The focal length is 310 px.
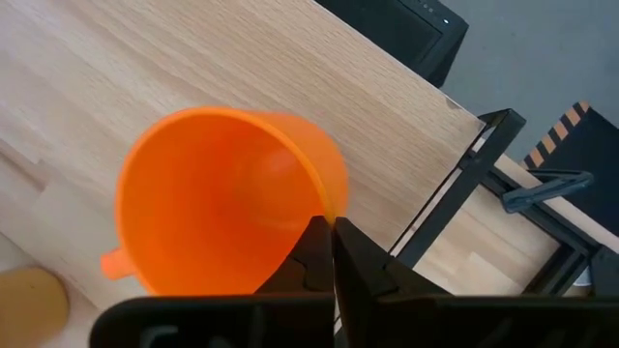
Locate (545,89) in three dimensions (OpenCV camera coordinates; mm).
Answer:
(868, -318, 1138)

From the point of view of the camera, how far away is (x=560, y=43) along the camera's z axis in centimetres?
112.7

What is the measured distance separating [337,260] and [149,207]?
84mm

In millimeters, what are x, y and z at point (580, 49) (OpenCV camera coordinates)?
(984, -456, 1123)

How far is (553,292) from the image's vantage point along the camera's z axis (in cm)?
33.8

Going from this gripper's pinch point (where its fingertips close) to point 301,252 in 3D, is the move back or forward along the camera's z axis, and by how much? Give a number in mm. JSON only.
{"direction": "back", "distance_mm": 32}

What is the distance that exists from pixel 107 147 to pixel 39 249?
10.78 inches

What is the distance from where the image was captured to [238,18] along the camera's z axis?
0.682ft

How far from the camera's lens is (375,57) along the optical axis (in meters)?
0.204

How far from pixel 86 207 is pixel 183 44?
27.8 centimetres

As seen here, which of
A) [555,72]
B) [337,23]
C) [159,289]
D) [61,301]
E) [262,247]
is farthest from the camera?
[555,72]

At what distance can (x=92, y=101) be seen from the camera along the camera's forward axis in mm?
218

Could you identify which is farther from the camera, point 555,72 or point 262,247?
point 555,72

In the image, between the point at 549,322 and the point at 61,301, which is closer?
the point at 549,322

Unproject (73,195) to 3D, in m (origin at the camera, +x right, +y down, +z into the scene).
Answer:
(-0.284, 0.023, 0.379)

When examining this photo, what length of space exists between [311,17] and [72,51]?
16.8 cm

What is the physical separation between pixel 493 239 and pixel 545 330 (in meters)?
0.366

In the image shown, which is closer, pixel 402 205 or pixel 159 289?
pixel 159 289

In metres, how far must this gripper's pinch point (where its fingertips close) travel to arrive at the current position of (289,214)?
0.069

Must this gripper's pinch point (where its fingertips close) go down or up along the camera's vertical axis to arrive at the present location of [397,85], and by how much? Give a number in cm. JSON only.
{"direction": "up", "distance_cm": 7.8}

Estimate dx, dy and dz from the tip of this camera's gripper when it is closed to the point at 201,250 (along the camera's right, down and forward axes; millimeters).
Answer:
(-59, 16, 36)

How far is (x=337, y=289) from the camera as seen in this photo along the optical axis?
0.305ft

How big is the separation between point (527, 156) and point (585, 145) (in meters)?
0.199

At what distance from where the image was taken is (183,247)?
139mm

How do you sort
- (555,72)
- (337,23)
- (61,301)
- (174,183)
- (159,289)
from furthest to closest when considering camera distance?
(555,72) → (61,301) → (337,23) → (174,183) → (159,289)

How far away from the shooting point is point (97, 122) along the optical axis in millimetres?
218

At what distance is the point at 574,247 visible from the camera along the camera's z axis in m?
0.334
